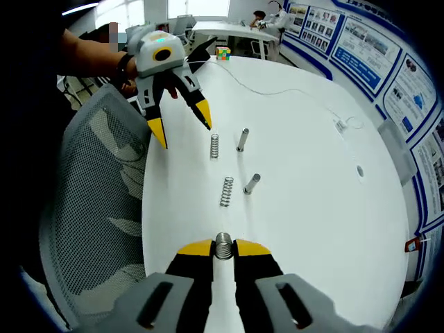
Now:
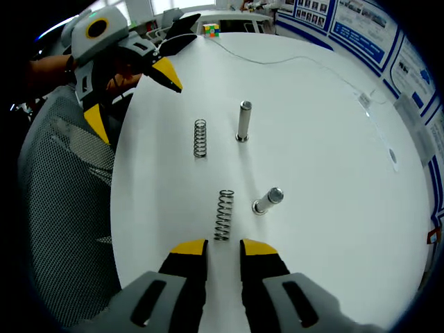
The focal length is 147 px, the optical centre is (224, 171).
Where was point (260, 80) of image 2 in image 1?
[257, 109]
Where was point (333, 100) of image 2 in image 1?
[311, 127]
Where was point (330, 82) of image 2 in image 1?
[313, 112]
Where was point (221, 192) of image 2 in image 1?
[226, 179]
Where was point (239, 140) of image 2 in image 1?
[238, 150]
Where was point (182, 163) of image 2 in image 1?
[201, 160]
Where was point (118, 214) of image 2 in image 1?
[150, 189]
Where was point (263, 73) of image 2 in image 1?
[260, 103]
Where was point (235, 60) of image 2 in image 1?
[241, 88]
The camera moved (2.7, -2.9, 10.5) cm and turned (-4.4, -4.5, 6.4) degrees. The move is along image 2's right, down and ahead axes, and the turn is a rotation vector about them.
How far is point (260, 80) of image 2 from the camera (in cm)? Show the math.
In image 1: (257, 109)
Lens distortion: too large to triangulate
Depth ≈ 24.1 cm
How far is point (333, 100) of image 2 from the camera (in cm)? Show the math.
In image 1: (311, 127)
Lens distortion: too large to triangulate
Depth ≈ 22.8 cm
